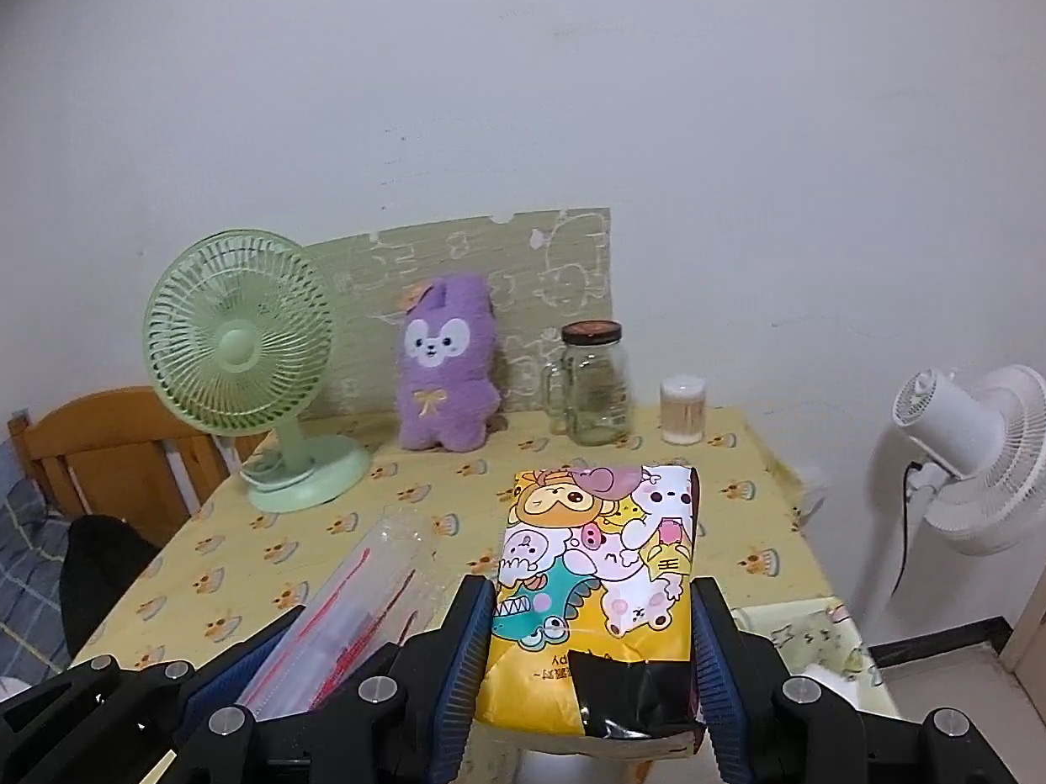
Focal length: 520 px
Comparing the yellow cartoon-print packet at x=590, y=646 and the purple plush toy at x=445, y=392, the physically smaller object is the yellow cartoon-print packet.
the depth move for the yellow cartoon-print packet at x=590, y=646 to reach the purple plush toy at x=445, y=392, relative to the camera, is farther
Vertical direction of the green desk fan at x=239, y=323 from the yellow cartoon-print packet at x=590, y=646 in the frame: up
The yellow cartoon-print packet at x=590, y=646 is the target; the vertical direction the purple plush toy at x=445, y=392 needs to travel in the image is down.
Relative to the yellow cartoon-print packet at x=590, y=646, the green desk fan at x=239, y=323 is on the left in the image.
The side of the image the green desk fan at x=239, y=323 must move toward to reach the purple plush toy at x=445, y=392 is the right.
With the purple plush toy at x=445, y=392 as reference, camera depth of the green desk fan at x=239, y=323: closer.
